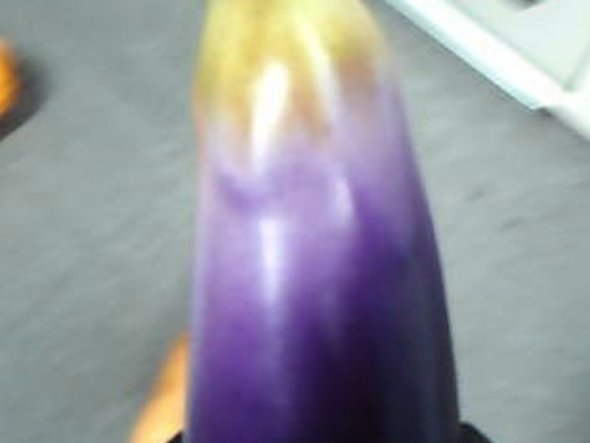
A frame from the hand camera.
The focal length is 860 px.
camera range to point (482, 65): 45.1 cm
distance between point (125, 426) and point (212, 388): 32.7 cm
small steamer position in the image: not in this picture
